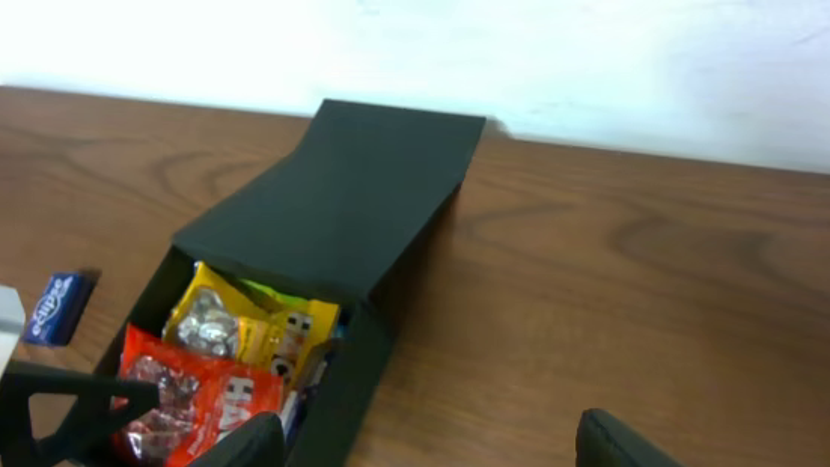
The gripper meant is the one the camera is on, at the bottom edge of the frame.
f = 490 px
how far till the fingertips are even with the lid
0.318 meters

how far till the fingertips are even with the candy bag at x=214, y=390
0.210 meters

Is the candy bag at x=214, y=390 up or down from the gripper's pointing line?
down

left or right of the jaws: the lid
left

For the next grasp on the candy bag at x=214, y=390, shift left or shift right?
left

